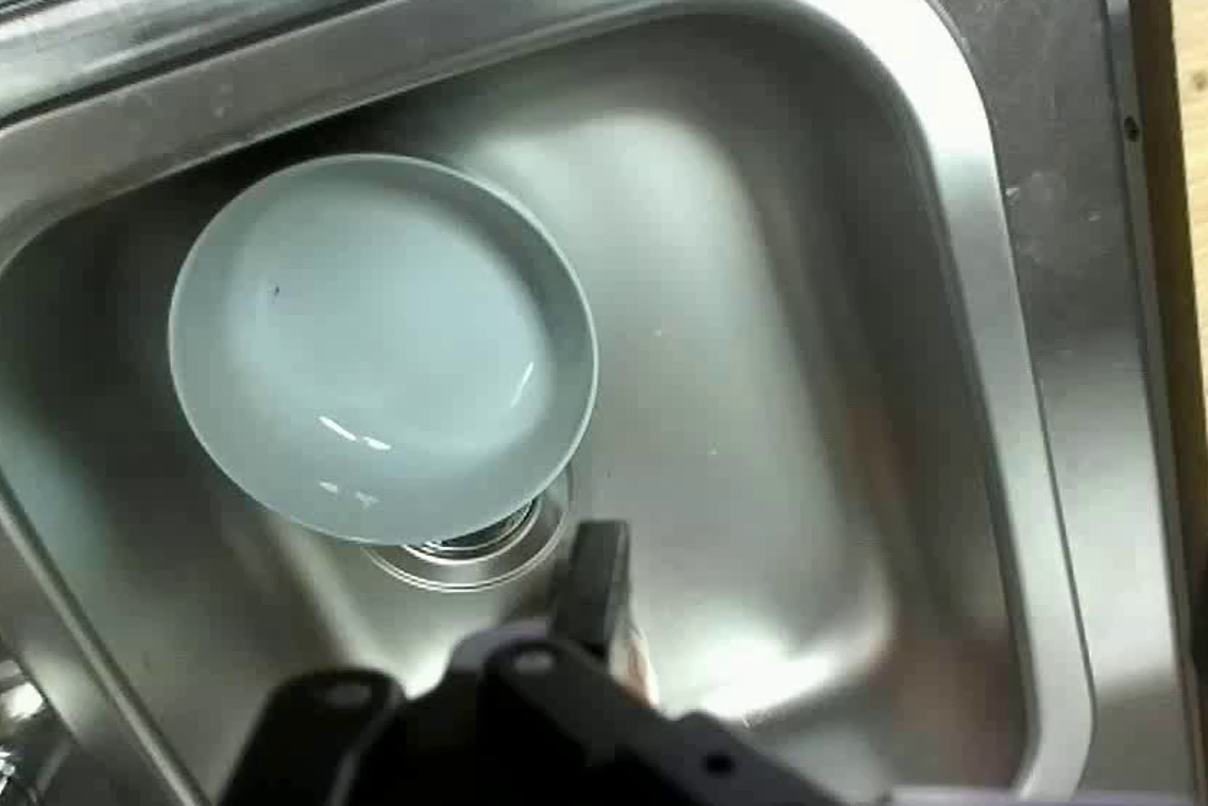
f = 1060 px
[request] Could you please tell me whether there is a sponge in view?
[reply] No, there isn't.
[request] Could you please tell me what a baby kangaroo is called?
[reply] A baby kangaroo is called a joey.
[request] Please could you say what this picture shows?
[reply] The picture shows a pale round bowl in a metal sink, with a dark gripper at the bottom edge.
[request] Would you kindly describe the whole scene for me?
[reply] A pale, bluish-white bowl rests in a stainless steel sink, partly covering the drain. Dark gripper parts reach in from the bottom of the view, and a strip of light wood is visible along the right edge.
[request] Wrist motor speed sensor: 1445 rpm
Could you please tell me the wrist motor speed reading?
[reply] The wrist motor speed reading is 1445 rpm.
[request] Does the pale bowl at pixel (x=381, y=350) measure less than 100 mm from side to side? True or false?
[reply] False.
